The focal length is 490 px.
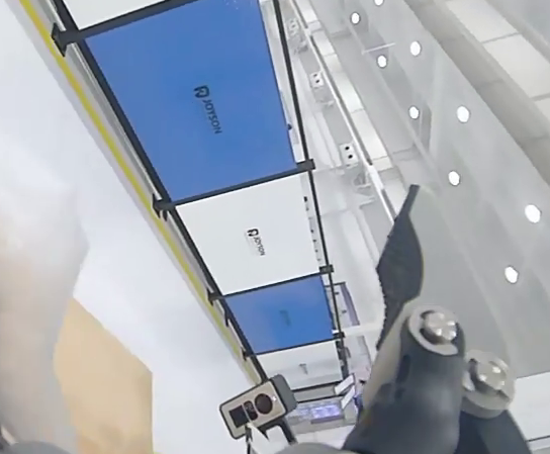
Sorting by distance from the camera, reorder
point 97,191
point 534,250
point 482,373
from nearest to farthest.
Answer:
point 482,373 < point 97,191 < point 534,250

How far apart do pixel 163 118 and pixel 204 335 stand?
6.132ft

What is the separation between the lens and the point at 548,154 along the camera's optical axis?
20.361 ft

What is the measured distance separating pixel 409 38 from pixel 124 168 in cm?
566.0

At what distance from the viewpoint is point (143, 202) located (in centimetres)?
313.5

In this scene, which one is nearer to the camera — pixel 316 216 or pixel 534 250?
pixel 316 216

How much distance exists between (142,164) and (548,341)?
231.23 inches

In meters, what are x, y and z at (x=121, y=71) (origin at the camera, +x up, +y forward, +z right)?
(0.893, 2.614, -0.860)

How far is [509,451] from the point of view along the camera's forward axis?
0.086 metres

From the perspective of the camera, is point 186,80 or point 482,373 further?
point 186,80

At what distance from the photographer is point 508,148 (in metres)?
6.504

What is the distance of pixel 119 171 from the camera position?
2828 millimetres

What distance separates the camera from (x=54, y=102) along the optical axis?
83.75 inches

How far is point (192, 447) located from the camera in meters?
3.065

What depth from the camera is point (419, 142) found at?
25.166 feet

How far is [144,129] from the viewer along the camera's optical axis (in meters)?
2.969

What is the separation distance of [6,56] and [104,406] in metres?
1.895

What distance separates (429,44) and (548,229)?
9.172ft

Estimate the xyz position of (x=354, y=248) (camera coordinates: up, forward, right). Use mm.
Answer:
(-264, 6754, 1013)

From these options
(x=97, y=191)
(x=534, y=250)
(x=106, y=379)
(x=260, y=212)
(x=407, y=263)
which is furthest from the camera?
(x=534, y=250)

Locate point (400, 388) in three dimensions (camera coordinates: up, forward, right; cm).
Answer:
(-2.5, 8.4, 1.9)

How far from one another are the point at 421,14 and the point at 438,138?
1.754 meters

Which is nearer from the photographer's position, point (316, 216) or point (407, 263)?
point (407, 263)
